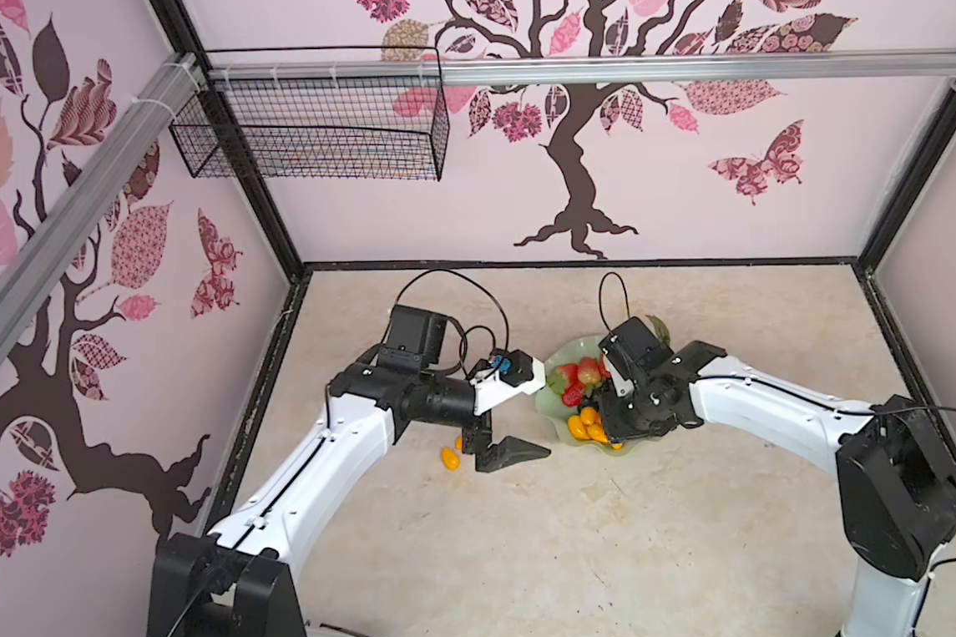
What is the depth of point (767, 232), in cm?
123.9
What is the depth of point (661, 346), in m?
0.74
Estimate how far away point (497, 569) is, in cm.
86.6
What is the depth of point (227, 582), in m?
0.46
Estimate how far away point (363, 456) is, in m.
0.55
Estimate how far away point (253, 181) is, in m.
1.07
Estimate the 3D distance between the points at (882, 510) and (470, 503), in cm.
60.0
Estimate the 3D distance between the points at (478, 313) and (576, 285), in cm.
20.0
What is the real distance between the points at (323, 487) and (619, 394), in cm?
44.2
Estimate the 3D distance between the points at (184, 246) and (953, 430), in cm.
126.3
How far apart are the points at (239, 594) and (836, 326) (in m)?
1.05
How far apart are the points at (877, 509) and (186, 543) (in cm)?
52.3
